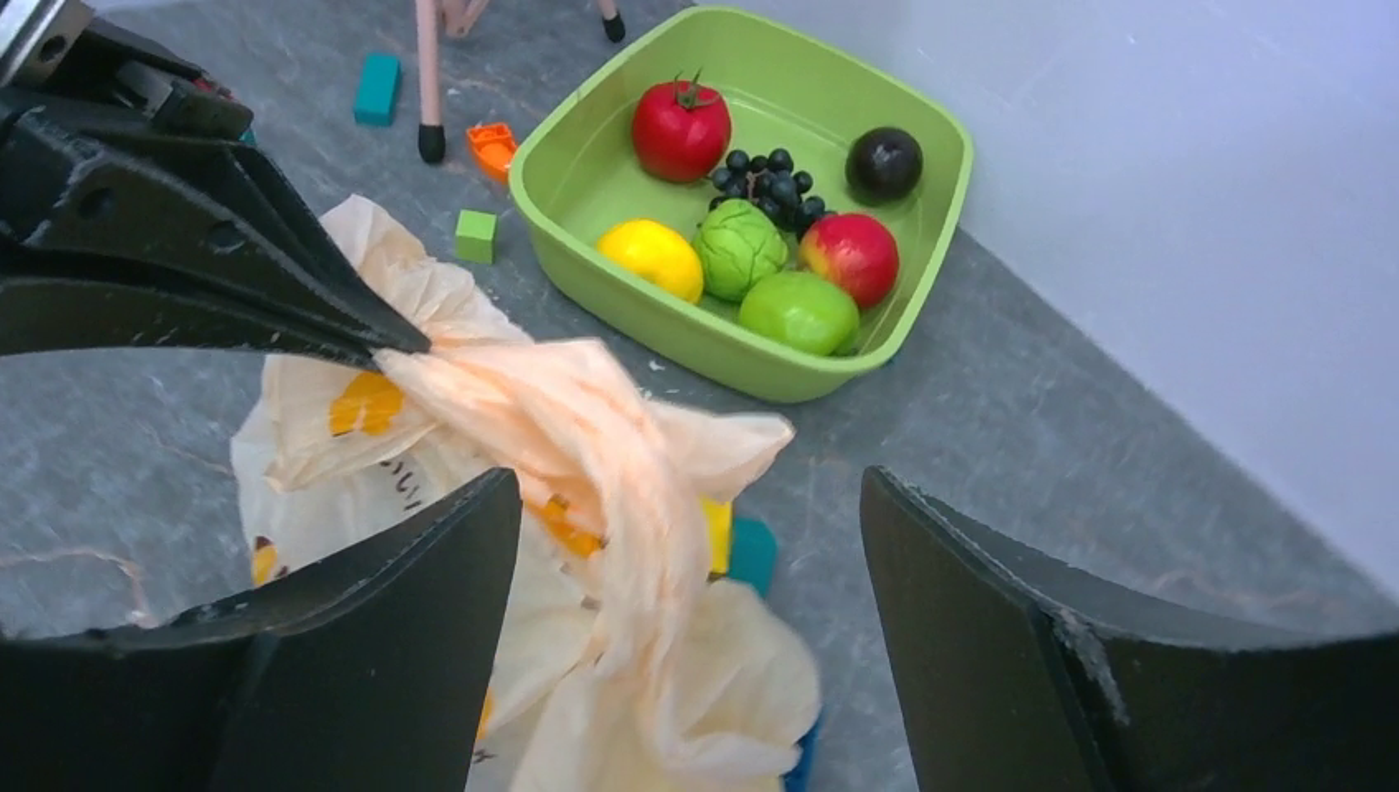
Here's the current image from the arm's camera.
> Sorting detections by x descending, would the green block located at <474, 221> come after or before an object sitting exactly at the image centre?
after
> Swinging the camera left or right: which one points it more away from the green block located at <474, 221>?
right
